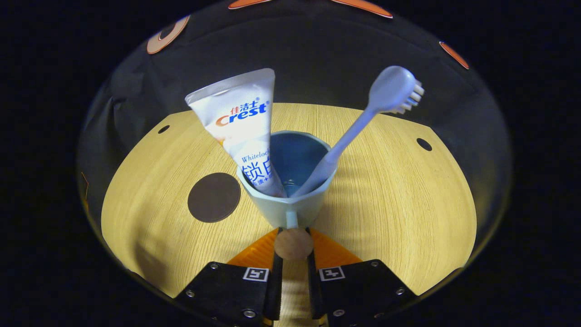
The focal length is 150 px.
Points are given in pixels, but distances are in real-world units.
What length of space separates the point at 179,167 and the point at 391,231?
0.40 meters

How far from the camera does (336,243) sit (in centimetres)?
10.5

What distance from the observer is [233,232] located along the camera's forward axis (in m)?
0.16

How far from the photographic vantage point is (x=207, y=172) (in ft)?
0.74

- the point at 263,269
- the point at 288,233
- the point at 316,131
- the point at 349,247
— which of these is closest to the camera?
the point at 263,269

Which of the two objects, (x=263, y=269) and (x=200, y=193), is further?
(x=200, y=193)

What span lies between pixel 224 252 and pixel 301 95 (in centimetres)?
40.7

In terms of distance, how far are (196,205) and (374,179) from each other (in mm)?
286

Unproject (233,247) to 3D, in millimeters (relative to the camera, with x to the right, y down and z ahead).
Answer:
(-76, 117, 150)

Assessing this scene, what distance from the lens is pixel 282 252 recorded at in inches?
3.31

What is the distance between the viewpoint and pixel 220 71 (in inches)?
10.12

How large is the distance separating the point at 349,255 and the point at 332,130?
268 mm

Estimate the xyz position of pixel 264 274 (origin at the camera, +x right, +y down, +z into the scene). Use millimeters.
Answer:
(-15, 68, 59)

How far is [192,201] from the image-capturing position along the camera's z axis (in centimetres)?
18.9

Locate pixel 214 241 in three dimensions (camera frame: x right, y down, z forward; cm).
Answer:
(-10.7, 11.5, 15.3)

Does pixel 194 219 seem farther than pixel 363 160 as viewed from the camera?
No

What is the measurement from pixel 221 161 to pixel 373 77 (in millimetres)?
392

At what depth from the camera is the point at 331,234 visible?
0.16m

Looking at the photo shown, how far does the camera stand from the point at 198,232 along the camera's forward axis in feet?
0.52

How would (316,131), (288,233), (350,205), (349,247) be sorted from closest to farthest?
1. (288,233)
2. (349,247)
3. (350,205)
4. (316,131)

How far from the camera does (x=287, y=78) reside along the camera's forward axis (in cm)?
28.6

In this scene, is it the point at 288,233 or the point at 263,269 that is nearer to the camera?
the point at 263,269

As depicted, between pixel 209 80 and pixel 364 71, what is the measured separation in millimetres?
398
